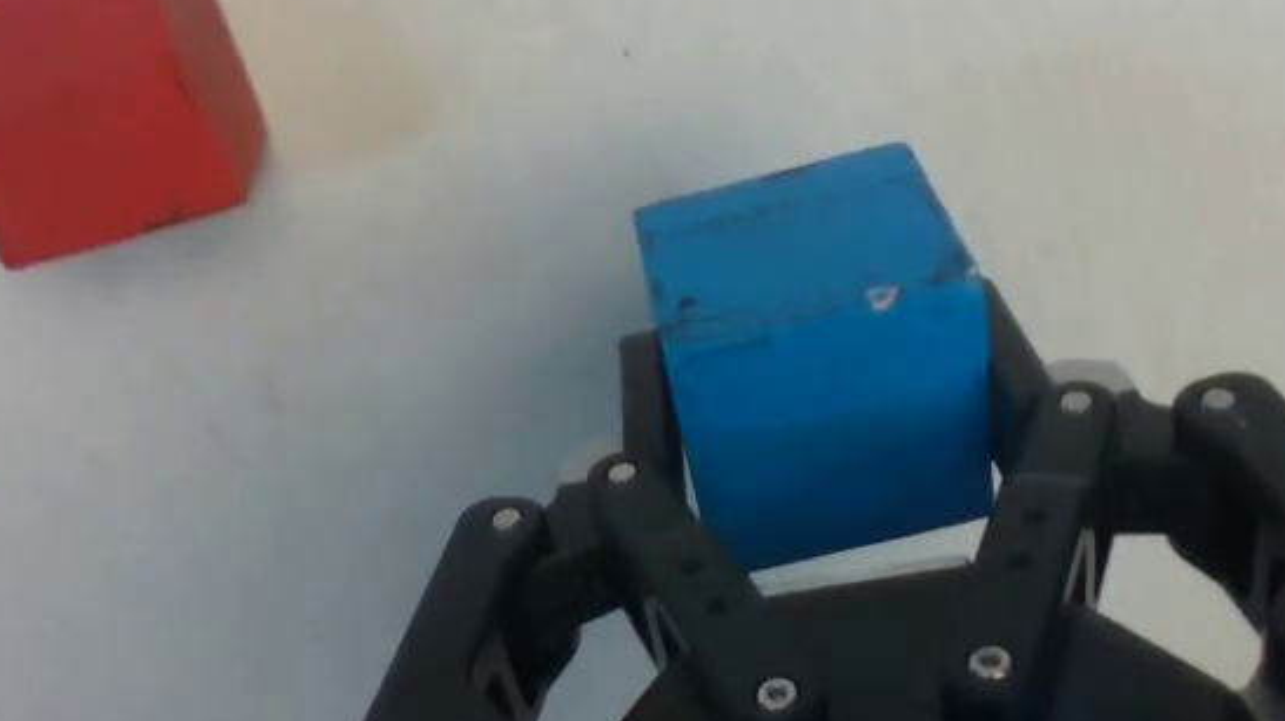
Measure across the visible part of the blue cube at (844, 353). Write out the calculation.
Actual size ≈ 4.5 cm
Endpoints: (672, 394), (988, 320)
Size in the image = √((988 − 672)² + (394 − 320)²) = 325 px
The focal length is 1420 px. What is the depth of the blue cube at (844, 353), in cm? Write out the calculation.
Depth = focal length × actual size ÷ size in the image = 1420 × 4.5 ÷ 325 = 19.7 cm
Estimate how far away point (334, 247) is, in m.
0.335
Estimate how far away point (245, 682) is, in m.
0.402
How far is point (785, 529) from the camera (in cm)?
22.1
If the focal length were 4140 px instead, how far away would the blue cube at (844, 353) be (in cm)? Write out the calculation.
Depth = focal length × actual size ÷ size in the image = 4140 × 4.5 ÷ 325 = 57.3 cm
